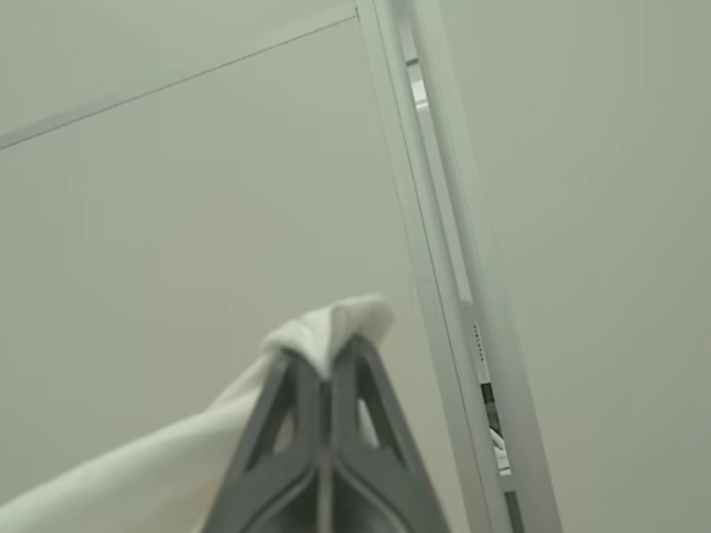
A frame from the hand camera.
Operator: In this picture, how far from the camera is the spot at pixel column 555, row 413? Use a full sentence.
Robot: The z-distance from the camera to the spot at pixel column 555, row 413 is 62 cm.
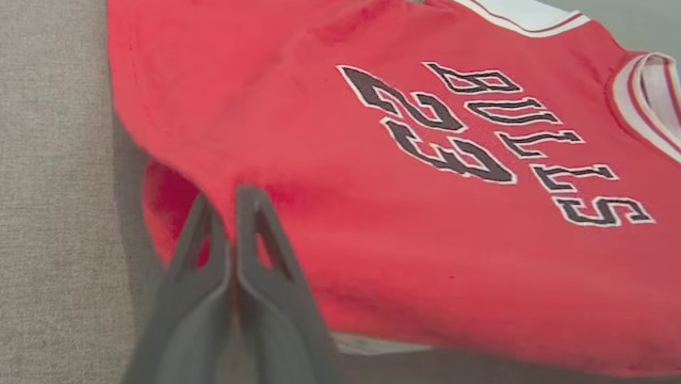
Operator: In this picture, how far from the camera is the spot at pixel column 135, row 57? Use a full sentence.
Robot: The z-distance from the camera to the spot at pixel column 135, row 57 is 27 cm.
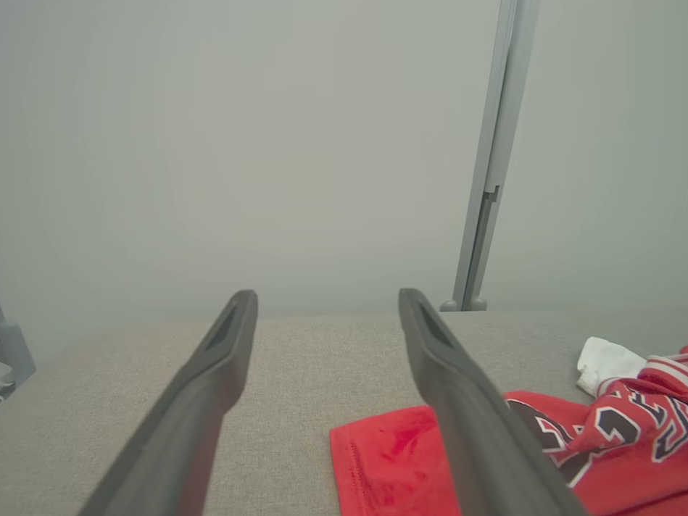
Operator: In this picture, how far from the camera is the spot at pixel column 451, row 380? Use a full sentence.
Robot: The z-distance from the camera to the spot at pixel column 451, row 380 is 7 cm.
